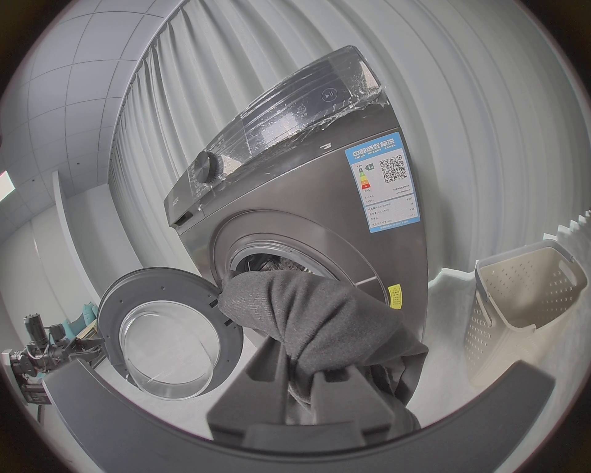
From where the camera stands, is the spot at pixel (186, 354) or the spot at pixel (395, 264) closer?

the spot at pixel (395, 264)

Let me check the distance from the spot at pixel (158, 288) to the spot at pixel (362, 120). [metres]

0.542 meters

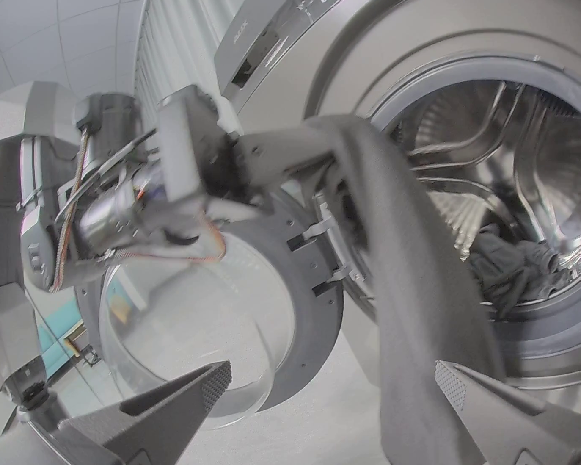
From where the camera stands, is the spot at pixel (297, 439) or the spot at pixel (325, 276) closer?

the spot at pixel (325, 276)

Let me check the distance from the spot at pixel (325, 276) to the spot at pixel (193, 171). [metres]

0.249 meters

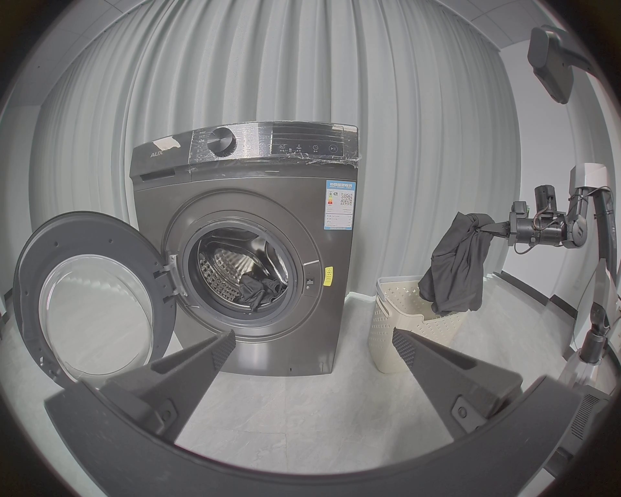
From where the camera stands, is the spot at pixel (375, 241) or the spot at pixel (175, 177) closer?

the spot at pixel (175, 177)

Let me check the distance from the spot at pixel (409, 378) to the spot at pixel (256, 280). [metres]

0.749 meters

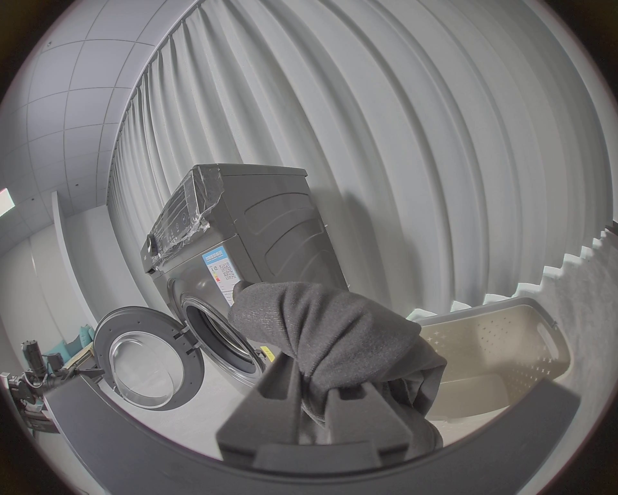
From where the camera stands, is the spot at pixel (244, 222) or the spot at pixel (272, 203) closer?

the spot at pixel (244, 222)

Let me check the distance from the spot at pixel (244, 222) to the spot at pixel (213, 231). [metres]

0.055 meters

